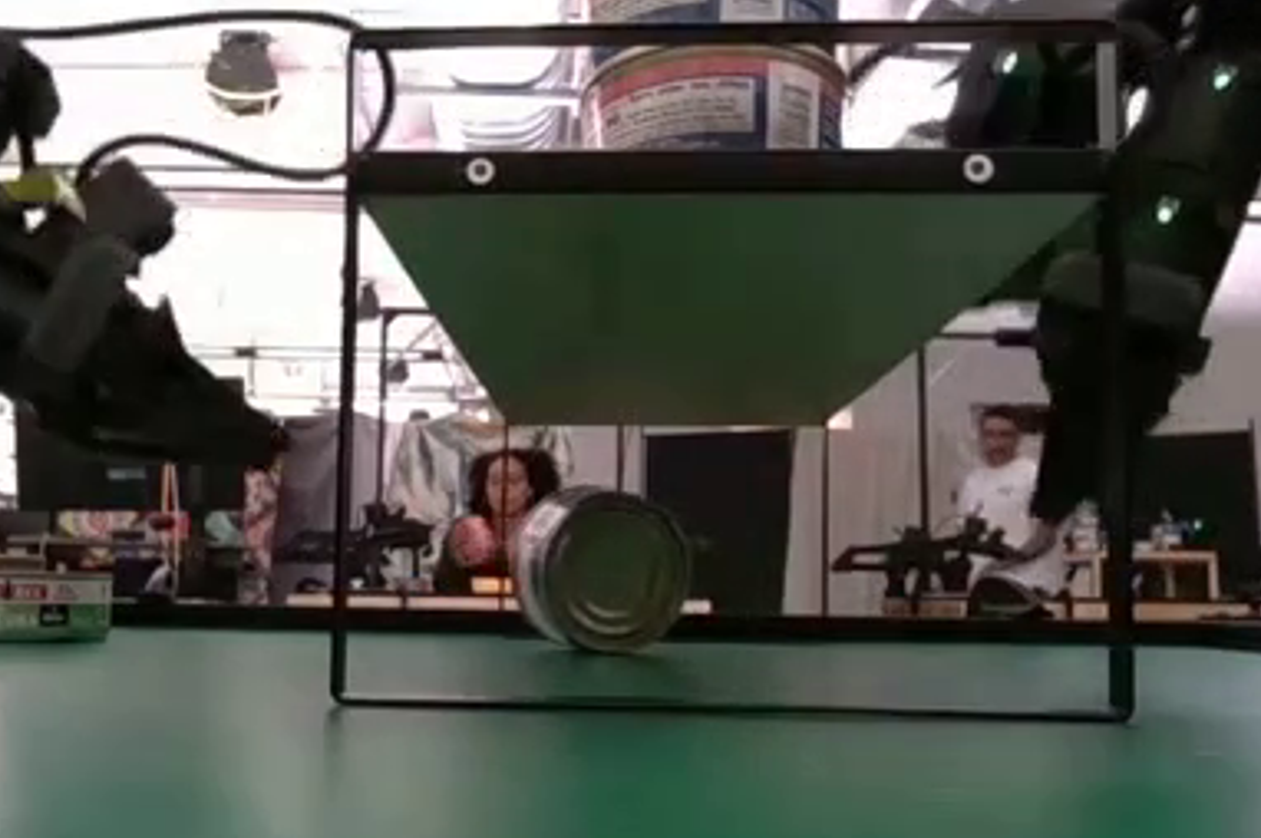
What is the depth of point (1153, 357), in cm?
42.6
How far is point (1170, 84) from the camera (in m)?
0.459
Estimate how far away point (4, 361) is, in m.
0.423
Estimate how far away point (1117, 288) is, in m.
0.399
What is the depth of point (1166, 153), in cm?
45.4
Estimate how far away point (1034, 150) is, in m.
0.490
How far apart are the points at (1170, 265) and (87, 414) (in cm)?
46.9
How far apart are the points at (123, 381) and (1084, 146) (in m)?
0.428
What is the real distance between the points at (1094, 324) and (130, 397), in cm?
36.8
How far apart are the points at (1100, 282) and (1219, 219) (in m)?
0.091
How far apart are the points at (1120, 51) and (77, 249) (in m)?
0.439
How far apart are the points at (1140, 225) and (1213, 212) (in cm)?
2.7
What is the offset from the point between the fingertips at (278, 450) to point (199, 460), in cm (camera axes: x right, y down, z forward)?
-3.7, 0.4, 0.8
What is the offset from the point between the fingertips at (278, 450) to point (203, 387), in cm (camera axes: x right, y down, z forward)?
-2.2, -2.4, -3.9
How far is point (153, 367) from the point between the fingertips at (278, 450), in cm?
6.7
